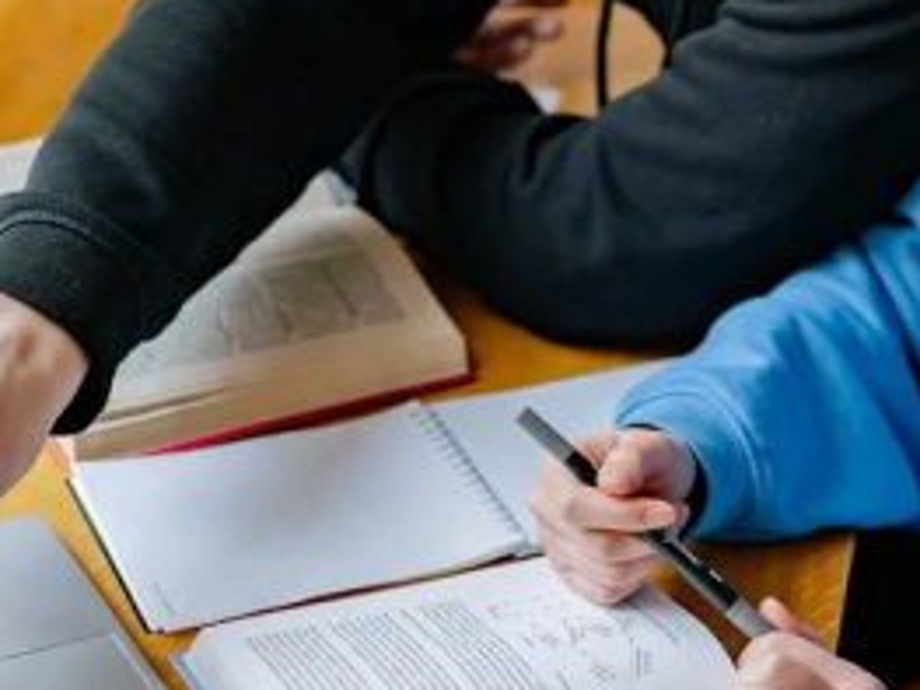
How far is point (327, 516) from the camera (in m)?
1.20
